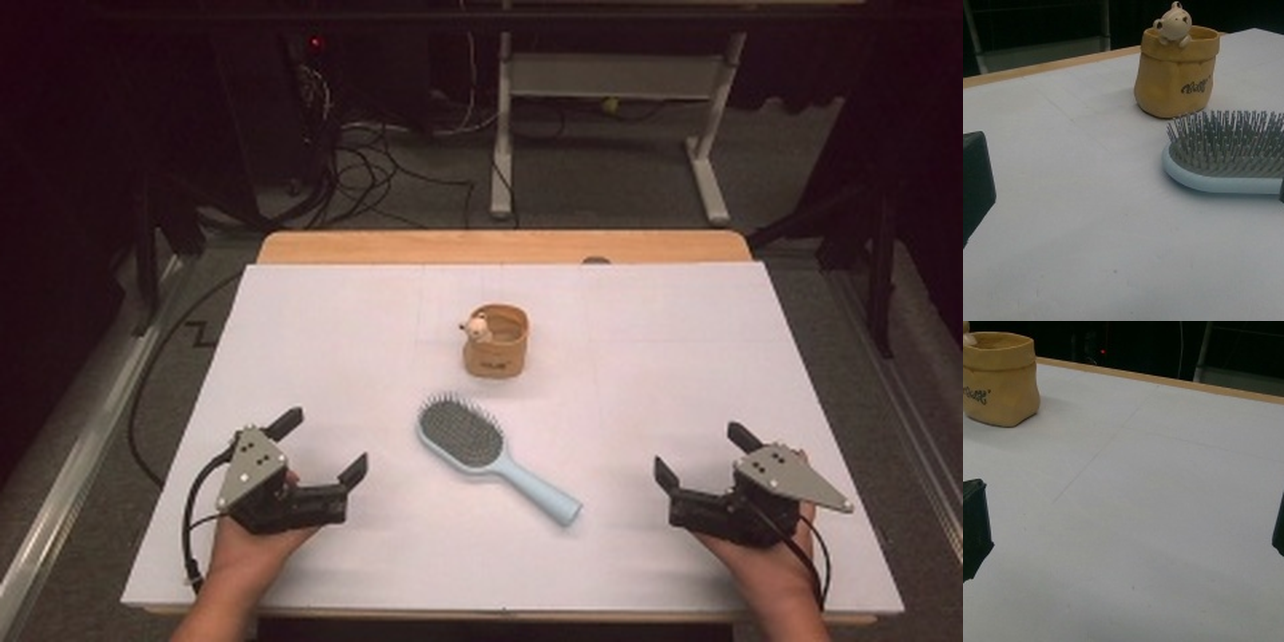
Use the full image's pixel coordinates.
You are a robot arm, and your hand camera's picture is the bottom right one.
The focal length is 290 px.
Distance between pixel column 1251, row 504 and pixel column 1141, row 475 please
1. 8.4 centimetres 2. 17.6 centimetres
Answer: 1
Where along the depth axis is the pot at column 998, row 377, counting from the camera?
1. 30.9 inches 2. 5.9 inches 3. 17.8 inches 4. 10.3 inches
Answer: 4
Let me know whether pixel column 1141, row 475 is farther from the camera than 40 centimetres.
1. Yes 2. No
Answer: 2
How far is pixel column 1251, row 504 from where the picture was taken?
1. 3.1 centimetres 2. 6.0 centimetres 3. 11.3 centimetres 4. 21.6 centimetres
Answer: 4
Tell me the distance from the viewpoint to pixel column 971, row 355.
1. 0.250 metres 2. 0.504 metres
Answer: 1
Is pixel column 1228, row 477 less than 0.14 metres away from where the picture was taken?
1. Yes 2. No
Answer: 2
